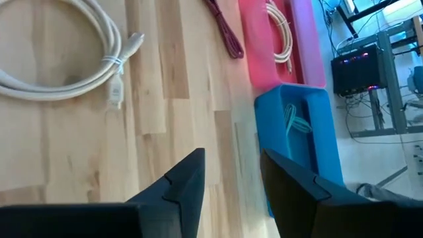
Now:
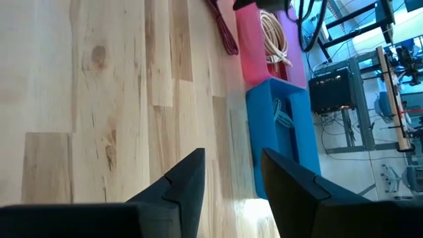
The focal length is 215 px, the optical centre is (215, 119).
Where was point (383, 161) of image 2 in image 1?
[416, 143]
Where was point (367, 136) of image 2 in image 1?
[399, 118]
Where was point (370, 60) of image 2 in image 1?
[403, 32]
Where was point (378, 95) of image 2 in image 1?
[412, 70]
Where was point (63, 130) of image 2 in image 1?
[33, 183]
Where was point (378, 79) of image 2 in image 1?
[413, 53]
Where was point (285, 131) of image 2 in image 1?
[301, 138]
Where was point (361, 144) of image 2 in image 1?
[391, 126]
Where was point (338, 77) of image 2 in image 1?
[365, 54]
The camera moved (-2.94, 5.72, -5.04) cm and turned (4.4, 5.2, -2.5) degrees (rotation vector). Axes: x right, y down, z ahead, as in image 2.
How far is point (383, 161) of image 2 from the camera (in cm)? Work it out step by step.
Match in image 1: (416, 143)
Lens distortion: small
Corrected for the turn = (416, 143) rotated by (-4.4, -5.2, 2.5) degrees = (383, 165)
Shift in y = 165 - 161 = 4 px, too small to triangulate
Depth by eye ≈ 468.6 cm
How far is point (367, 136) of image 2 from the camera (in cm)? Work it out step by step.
Match in image 1: (399, 118)
Lens distortion: small
Corrected for the turn = (399, 118) rotated by (-4.4, -5.2, 2.5) degrees = (368, 141)
Shift in y = 141 - 136 = 5 px, too small to triangulate
Depth by eye ≈ 261.9 cm
